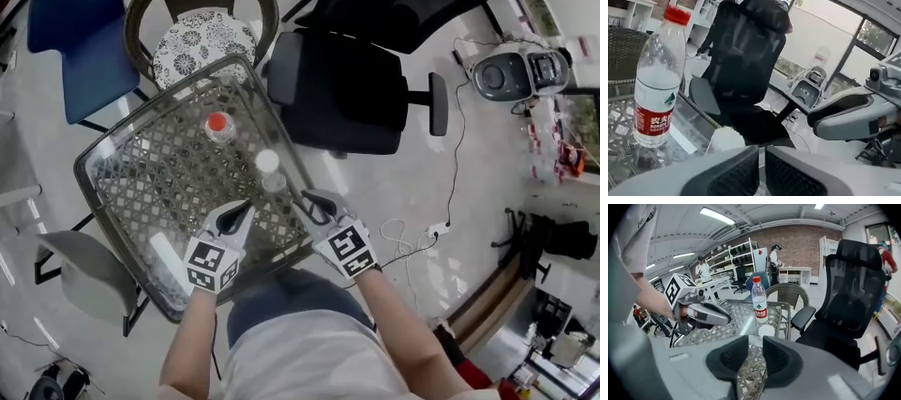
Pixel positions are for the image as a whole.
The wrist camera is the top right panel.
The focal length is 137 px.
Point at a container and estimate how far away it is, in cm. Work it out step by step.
Pixel: (726, 139)
Edges: (709, 141), (740, 135)
Size in the image = sqrt((740 - 709)**2 + (141 - 135)**2) = 32 px
Actual size ~ 5.1 cm
Distance from the camera = focal length * actual size / size in the image = 137 * 5.1 / 32 = 21.8 cm
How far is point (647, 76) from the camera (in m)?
0.141
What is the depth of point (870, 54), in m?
2.622
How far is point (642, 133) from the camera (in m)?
0.164
